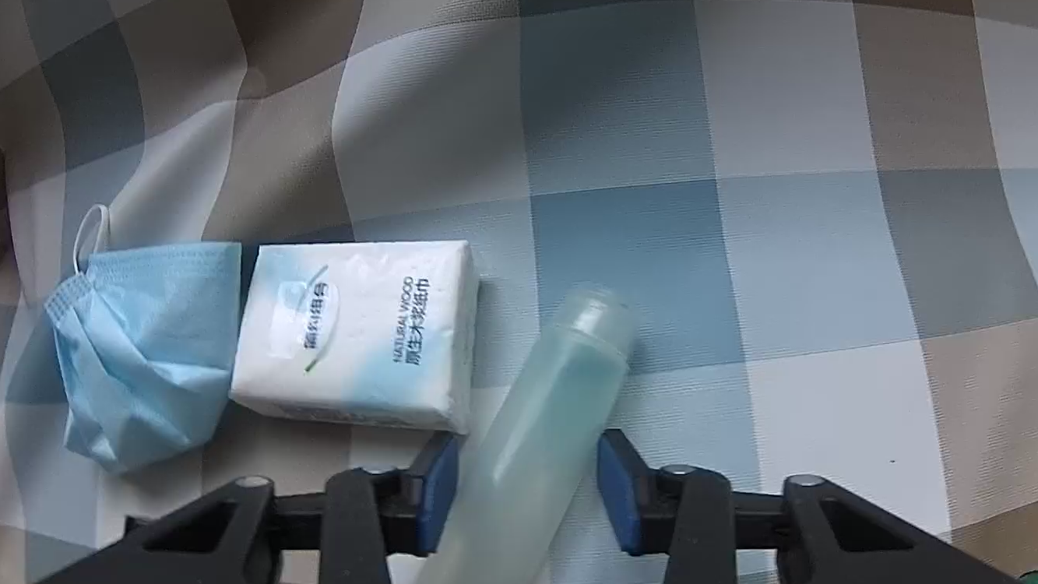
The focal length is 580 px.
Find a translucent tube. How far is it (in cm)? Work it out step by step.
Pixel: (535, 452)
Edges: (487, 432), (581, 478)
Apparent size = √((581 − 487)² + (478 − 432)²) = 105 px
Physical size ≈ 2.8 cm
Distance from the camera = focal length × physical size / apparent size = 580 × 2.8 / 105 = 15.5 cm
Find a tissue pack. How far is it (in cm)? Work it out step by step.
Pixel: (353, 333)
Edges: (347, 421), (363, 243)
Apparent size = √((363 − 347)² + (421 − 243)²) = 179 px
Physical size ≈ 5.3 cm
Distance from the camera = focal length × physical size / apparent size = 580 × 5.3 / 179 = 17.2 cm
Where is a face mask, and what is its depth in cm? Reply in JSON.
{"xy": [146, 326], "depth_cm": 15.0}
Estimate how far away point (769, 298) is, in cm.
17.1
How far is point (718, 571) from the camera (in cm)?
7.0
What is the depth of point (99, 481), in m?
0.183
